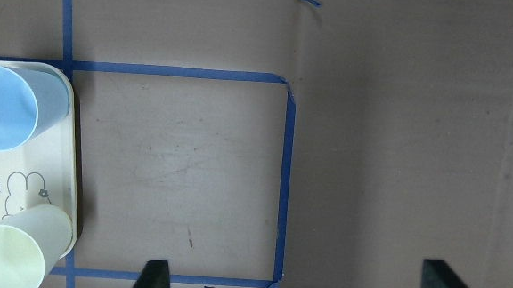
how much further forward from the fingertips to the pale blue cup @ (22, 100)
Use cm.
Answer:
It's 28.9 centimeters.
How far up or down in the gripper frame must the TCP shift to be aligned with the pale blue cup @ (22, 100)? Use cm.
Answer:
You'd move 4.6 centimeters up.
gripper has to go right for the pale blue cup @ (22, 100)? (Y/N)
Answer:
N
